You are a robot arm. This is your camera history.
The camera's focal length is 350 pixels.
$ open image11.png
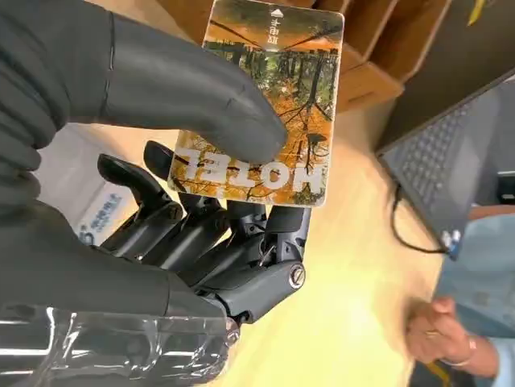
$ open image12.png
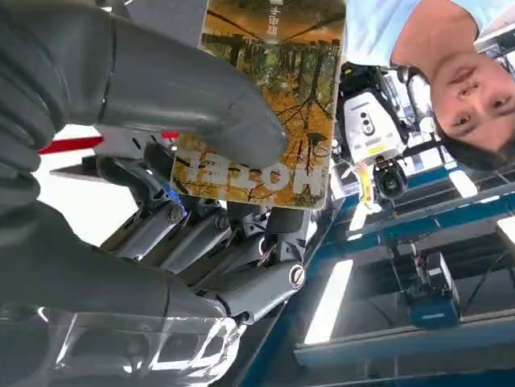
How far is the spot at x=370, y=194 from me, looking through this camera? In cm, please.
194.3 cm
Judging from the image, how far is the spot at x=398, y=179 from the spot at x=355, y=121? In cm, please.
41.6 cm
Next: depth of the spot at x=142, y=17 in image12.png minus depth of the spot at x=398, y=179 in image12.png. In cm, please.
45.5 cm
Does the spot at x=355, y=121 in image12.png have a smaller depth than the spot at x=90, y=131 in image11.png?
no
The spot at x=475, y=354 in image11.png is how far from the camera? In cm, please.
50.1 cm
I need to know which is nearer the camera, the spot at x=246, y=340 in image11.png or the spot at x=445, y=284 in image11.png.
the spot at x=246, y=340 in image11.png
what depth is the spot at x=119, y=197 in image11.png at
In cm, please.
24.3 cm
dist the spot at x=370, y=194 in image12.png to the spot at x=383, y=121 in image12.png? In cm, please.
40.2 cm
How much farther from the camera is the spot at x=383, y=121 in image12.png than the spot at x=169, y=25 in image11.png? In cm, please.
153.6 cm
